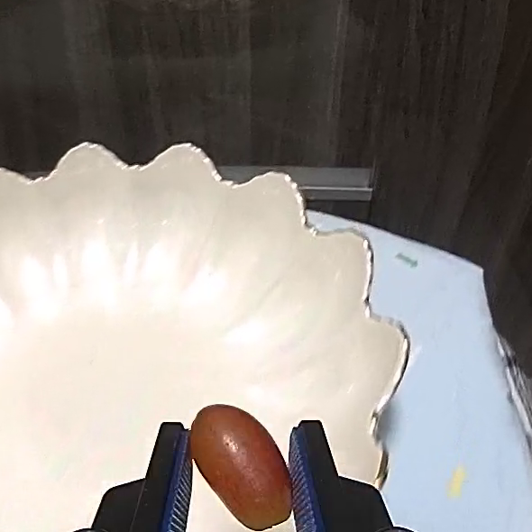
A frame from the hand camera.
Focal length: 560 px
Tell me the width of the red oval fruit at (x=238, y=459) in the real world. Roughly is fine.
about 16 mm
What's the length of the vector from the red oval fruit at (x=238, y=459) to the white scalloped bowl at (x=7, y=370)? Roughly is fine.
about 222 mm
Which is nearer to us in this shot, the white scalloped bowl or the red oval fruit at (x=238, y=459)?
the red oval fruit
